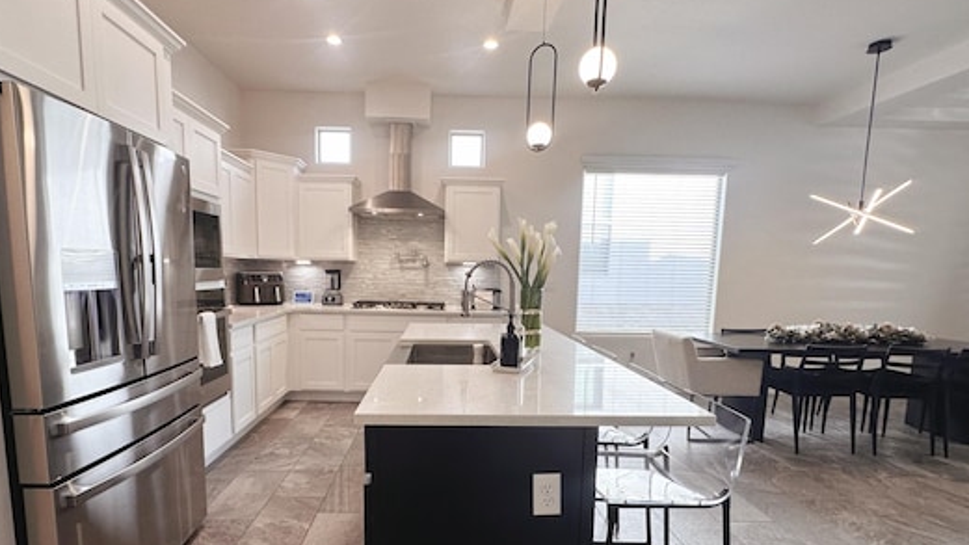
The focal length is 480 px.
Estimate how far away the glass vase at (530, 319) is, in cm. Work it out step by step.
Opposite edges: (532, 287), (528, 351)
True span ≈ 30.0 cm
Span in pixels = √((532 - 528)² + (351 - 287)²) = 64 px
Distance = focal length · true span / span in pixels = 480 · 30.0 / 64 = 225.0 cm
